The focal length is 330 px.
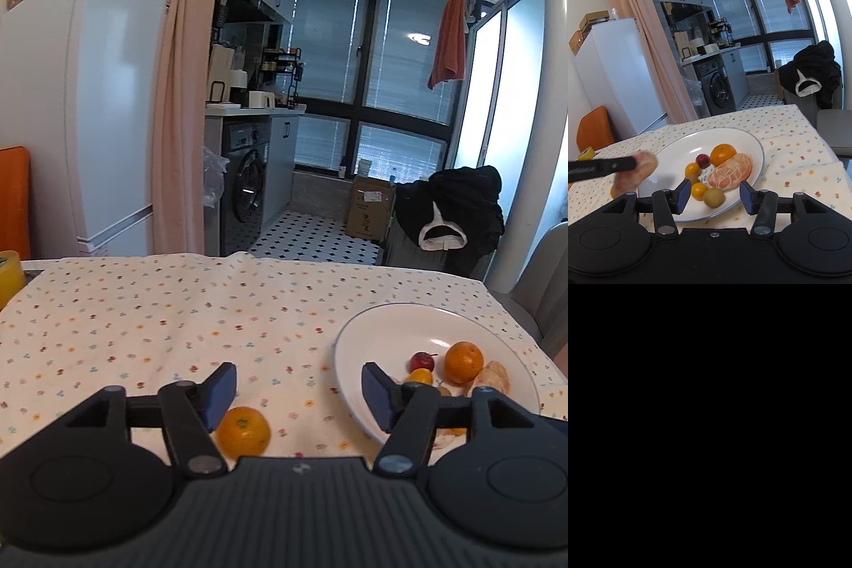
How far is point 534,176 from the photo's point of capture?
2.966 feet

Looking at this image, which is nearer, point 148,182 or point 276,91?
point 148,182

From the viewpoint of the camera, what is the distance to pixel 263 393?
0.264 metres

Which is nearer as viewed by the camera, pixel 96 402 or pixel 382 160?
pixel 96 402

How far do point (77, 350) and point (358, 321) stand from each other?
11.25 inches

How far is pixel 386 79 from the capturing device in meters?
2.181

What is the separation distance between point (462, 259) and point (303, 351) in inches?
39.30

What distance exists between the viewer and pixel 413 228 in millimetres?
1097

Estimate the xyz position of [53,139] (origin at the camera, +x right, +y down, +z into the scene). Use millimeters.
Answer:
(-647, -405, 669)

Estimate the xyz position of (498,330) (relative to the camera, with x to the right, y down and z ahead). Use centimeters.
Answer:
(29.0, 6.3, 36.9)

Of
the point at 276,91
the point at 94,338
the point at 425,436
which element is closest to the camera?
the point at 425,436

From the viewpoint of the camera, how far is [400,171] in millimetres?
2553

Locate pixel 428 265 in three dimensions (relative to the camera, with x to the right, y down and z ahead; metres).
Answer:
(0.549, -0.072, 1.155)

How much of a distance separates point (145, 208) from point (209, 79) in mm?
760

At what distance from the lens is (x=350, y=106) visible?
7.817 feet

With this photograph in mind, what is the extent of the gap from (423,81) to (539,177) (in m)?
1.729

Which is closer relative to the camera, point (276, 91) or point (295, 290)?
point (295, 290)

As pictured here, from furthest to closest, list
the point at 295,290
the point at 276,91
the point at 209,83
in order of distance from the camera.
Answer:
1. the point at 276,91
2. the point at 209,83
3. the point at 295,290

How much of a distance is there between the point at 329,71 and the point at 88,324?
2.772 m

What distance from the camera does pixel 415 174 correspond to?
2519mm

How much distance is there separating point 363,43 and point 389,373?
9.126 feet

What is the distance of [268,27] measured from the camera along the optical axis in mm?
2176

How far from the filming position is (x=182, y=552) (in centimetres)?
3.5
